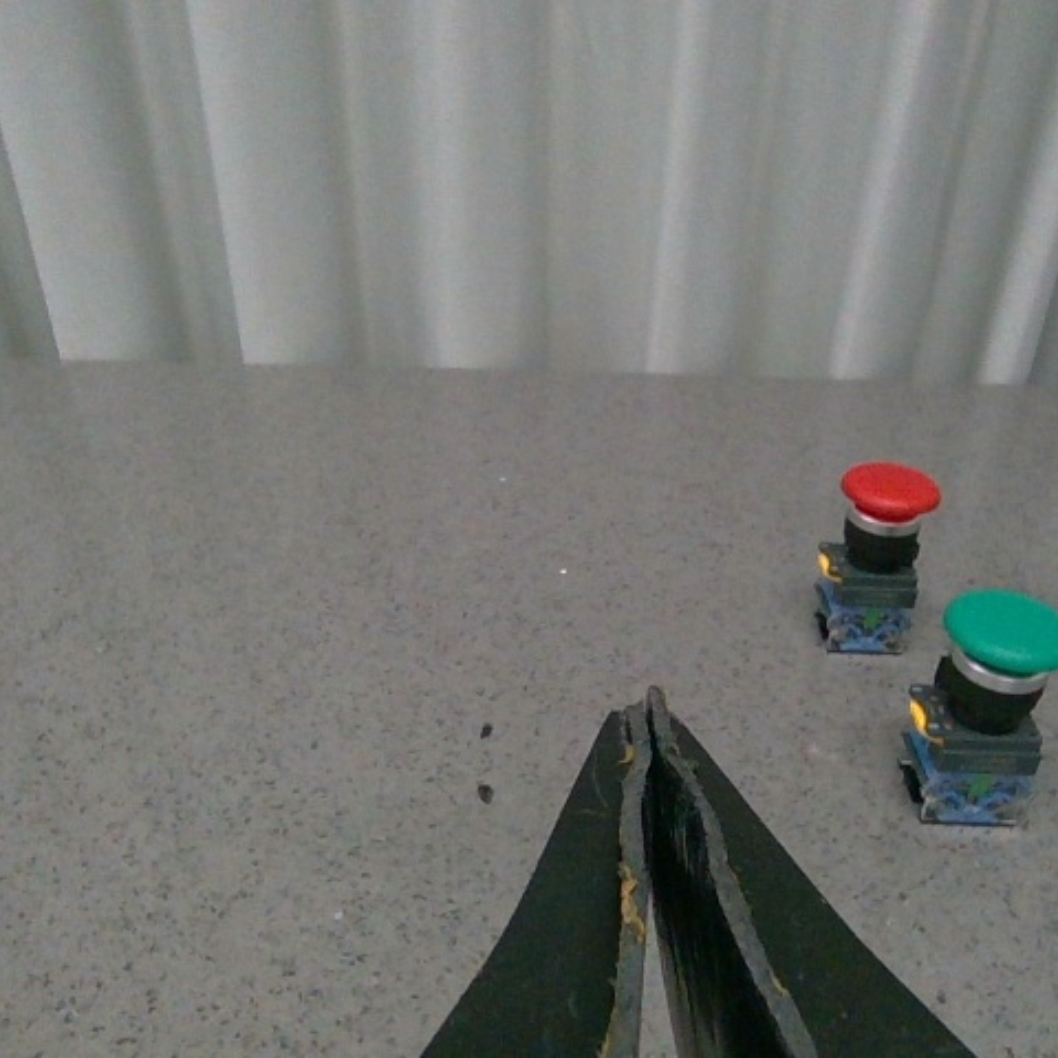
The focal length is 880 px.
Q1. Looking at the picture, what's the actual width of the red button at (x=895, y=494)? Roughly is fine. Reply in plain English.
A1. A gripper closing on the red button at (x=895, y=494) needs an opening of about 36 mm.

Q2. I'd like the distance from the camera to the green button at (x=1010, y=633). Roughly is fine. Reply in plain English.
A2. The camera sees the green button at (x=1010, y=633) at a depth of 263 mm.

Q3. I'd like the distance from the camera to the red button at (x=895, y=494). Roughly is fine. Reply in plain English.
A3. The distance from the camera to the red button at (x=895, y=494) is 344 mm.

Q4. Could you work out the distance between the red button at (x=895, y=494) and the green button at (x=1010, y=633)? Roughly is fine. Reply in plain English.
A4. The estimated distance from the green button at (x=1010, y=633) to the red button at (x=895, y=494) is 93 mm.

